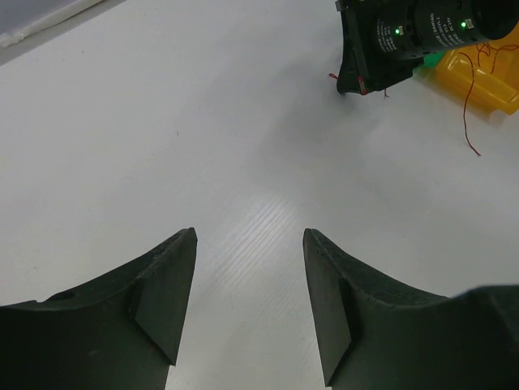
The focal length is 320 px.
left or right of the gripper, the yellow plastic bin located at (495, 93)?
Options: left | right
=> right
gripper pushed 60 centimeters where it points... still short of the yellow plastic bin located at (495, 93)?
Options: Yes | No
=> No
